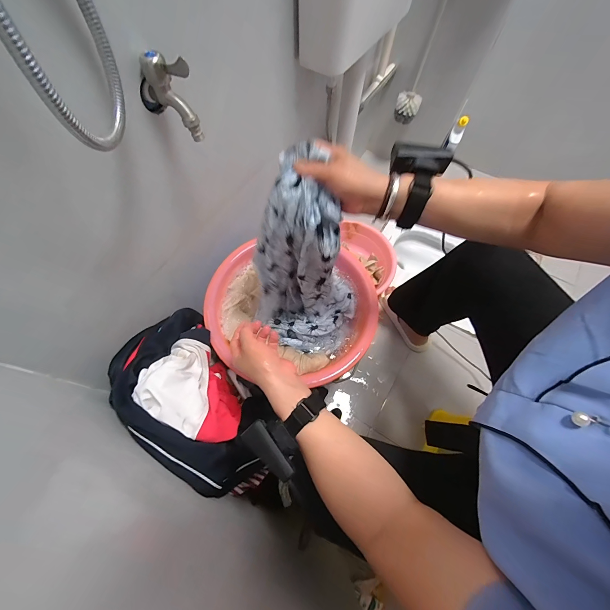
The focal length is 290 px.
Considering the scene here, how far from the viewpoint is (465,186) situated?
0.34 metres

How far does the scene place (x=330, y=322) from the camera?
0.58m

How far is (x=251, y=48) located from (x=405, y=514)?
702mm

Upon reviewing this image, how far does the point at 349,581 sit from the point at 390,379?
1.587 feet

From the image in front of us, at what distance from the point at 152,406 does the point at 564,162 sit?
1663 mm

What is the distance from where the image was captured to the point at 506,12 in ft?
2.67

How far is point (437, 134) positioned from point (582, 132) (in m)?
0.50

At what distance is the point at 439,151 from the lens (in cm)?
34.4

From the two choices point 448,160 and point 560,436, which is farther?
point 448,160

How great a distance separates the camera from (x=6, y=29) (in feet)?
0.64

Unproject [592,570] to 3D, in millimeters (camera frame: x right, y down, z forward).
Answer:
(146, 135, 146)

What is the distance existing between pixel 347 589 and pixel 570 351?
0.45 meters

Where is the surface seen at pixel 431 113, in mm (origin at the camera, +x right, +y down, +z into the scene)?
(508, -769, 1152)

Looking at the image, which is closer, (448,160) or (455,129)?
(448,160)

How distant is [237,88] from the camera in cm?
53.2

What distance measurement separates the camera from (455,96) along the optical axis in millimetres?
1078

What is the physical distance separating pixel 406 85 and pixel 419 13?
218 mm

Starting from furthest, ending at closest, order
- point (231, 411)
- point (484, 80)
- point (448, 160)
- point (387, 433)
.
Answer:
point (484, 80) → point (387, 433) → point (231, 411) → point (448, 160)

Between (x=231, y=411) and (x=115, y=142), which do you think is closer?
(x=115, y=142)

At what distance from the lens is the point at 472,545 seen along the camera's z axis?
0.782 ft

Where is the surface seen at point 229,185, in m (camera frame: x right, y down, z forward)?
(-0.144, -0.228, 0.548)

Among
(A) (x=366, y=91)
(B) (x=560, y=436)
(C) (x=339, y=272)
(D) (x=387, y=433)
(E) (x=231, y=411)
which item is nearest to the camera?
(B) (x=560, y=436)

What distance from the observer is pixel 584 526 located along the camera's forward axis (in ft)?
0.53
